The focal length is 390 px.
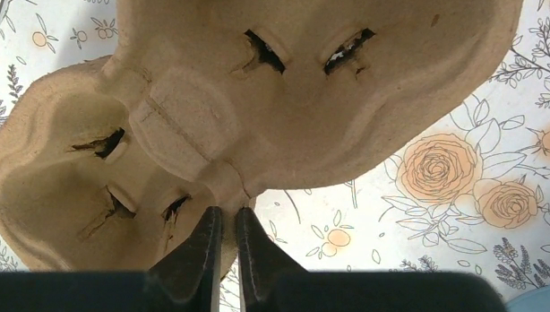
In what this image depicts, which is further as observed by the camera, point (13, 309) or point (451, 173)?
point (451, 173)

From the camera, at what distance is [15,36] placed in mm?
208

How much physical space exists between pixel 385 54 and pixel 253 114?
0.048 m

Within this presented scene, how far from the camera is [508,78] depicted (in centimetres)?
18.9

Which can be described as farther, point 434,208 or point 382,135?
point 434,208

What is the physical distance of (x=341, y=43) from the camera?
149mm

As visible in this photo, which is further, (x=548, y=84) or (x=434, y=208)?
(x=434, y=208)

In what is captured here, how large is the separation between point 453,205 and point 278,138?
124 millimetres

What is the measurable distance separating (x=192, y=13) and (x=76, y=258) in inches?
4.75

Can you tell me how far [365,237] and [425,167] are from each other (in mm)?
52

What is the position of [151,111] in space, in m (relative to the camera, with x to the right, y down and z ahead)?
(-0.043, -0.015, 0.130)

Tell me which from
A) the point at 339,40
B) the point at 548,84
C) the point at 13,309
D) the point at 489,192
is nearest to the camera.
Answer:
the point at 13,309

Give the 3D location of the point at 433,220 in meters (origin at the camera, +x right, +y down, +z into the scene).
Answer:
(0.086, 0.035, 0.217)

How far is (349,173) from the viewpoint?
127mm

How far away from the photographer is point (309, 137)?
13.7cm

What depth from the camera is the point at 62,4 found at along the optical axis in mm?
199

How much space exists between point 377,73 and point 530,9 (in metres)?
0.100

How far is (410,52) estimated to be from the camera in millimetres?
125

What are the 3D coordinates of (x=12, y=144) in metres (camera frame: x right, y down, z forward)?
(-0.105, -0.005, 0.143)

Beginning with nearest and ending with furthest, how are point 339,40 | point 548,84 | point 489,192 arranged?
point 339,40 < point 548,84 < point 489,192

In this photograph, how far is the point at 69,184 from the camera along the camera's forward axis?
0.575 ft

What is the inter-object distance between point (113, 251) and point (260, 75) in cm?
11.2

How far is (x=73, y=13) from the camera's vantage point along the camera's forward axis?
7.89 inches
